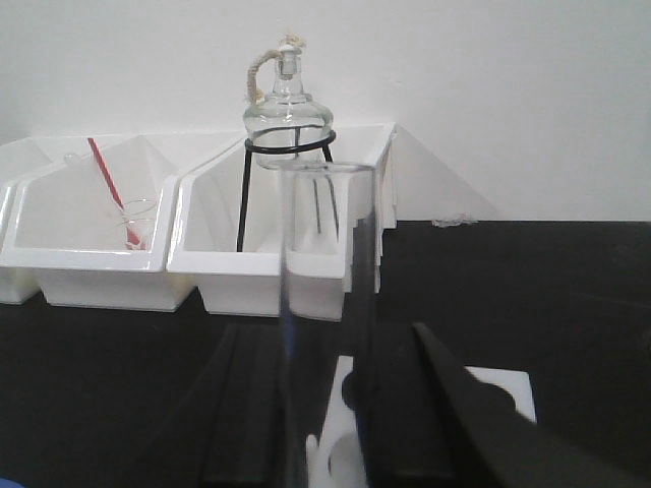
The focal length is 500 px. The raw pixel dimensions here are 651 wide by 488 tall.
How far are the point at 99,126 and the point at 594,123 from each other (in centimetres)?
55.5

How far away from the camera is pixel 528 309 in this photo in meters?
0.396

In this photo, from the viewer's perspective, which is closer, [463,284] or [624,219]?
[463,284]

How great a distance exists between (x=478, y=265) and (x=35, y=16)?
0.561 metres

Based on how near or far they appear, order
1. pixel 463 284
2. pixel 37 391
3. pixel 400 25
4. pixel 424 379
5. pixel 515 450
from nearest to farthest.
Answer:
pixel 515 450, pixel 424 379, pixel 37 391, pixel 463 284, pixel 400 25

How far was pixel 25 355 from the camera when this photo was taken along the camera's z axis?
400 millimetres

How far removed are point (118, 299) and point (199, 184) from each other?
0.126 metres

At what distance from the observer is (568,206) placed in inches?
21.09

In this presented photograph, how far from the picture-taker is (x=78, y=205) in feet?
1.637

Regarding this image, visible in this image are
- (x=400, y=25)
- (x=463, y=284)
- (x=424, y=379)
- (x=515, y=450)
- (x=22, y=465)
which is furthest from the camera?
(x=400, y=25)

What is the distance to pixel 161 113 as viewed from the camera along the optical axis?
59.8cm

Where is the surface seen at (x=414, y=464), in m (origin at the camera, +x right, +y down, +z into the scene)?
(0.012, 0.032, 0.070)

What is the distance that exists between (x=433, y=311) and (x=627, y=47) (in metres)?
0.305

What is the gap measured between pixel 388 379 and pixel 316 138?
0.349 metres

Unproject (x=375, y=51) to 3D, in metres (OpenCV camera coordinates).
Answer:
(0.050, -0.182, 0.516)

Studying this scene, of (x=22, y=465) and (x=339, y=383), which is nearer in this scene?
(x=339, y=383)

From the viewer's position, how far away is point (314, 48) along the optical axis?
1.733 ft

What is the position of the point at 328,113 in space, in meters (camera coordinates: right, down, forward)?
(0.001, -0.100, 0.432)

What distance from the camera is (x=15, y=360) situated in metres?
0.395

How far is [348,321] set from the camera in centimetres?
10.0

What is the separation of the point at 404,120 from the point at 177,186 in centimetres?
25.3

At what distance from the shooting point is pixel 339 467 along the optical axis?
0.321 feet

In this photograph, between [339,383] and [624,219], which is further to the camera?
[624,219]
